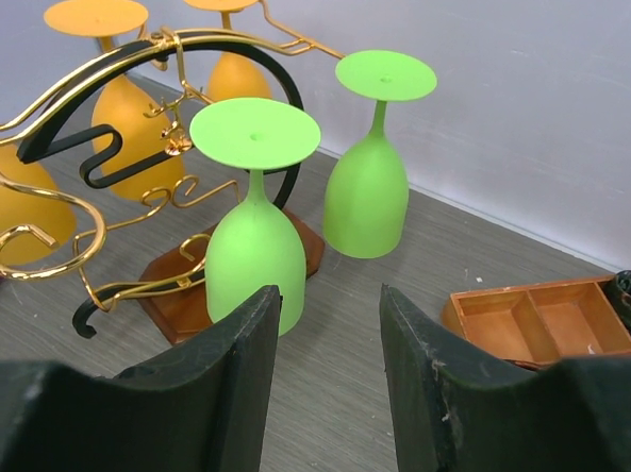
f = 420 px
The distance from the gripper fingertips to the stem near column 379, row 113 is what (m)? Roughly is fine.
About 0.22 meters straight-line.
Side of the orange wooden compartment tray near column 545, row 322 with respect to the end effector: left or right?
Confirmed: right.
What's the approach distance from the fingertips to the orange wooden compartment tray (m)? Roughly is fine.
0.14 meters in the pointing direction.
